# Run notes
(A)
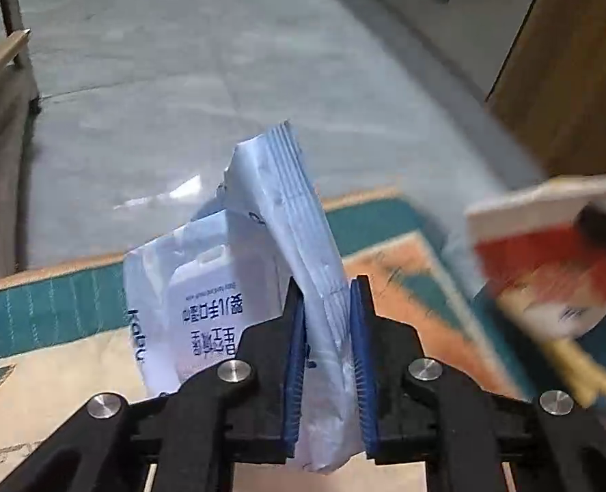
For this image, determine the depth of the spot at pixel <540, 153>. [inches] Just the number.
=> 25.3
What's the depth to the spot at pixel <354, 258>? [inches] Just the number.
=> 13.2
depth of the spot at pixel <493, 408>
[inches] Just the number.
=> 2.8
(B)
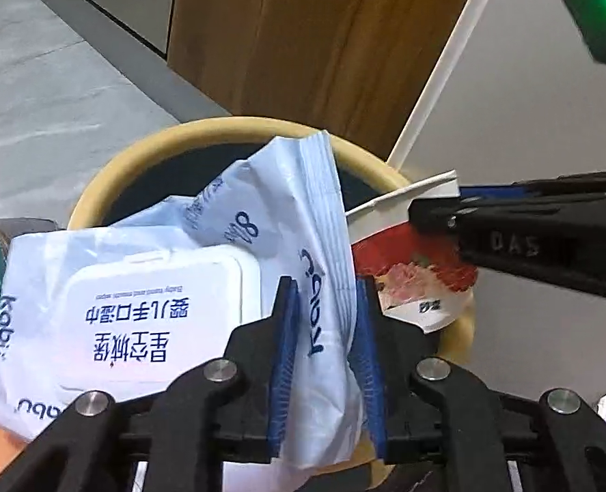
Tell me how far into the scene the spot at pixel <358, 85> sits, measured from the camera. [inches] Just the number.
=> 16.9
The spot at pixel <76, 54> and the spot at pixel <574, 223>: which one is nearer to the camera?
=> spot at pixel <574, 223>
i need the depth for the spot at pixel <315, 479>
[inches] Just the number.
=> 6.9
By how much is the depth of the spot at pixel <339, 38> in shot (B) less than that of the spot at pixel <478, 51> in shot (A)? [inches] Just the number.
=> 11.6
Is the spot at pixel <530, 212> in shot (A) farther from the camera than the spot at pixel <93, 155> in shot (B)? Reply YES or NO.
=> NO
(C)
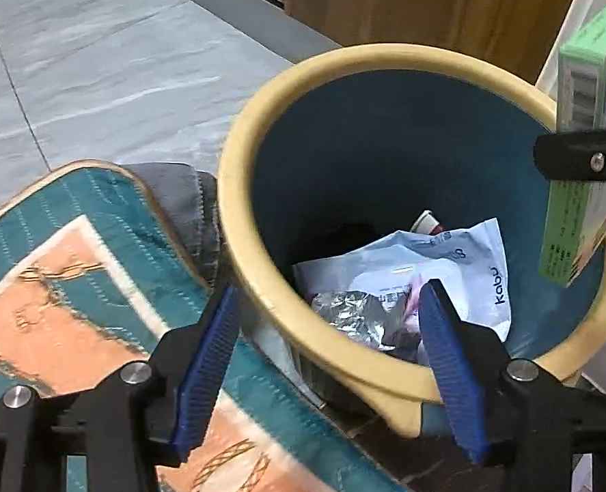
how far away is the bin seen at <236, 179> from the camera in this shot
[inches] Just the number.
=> 8.4
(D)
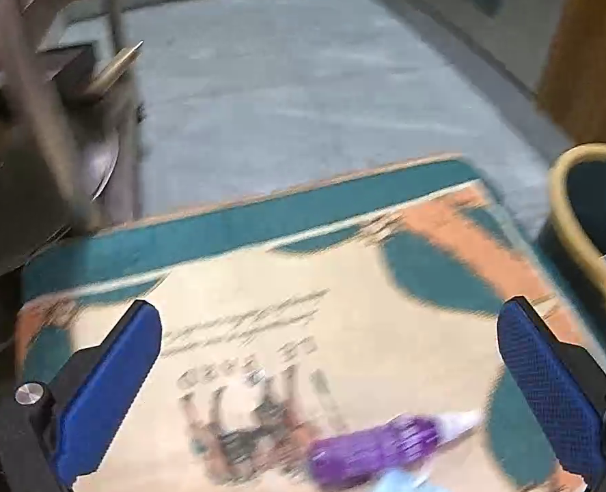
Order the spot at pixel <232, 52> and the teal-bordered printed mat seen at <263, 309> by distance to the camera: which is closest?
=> teal-bordered printed mat seen at <263, 309>
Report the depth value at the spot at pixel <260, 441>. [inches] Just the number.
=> 11.3
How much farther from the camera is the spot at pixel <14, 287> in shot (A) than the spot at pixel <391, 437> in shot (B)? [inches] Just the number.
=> 8.0
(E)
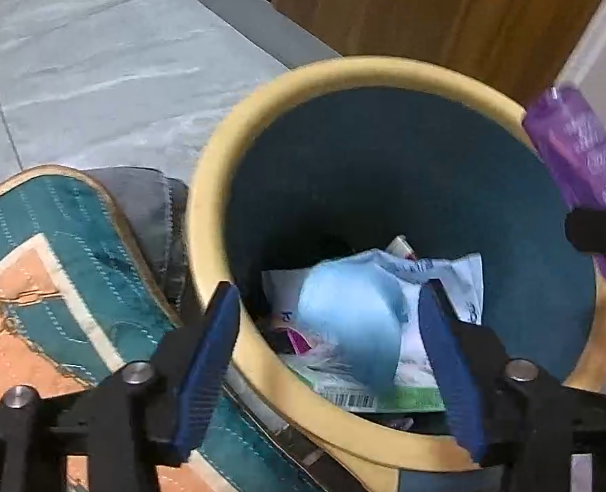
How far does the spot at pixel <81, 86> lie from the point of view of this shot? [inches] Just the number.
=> 22.6
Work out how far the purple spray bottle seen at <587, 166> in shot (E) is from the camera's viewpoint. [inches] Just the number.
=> 5.2
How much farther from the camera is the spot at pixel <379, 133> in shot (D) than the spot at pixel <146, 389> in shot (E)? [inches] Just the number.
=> 31.3
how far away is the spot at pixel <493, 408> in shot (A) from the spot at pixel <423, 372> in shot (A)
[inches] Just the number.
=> 0.6
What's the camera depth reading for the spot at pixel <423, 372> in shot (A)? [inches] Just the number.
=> 3.1
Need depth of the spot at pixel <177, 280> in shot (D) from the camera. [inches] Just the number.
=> 14.6
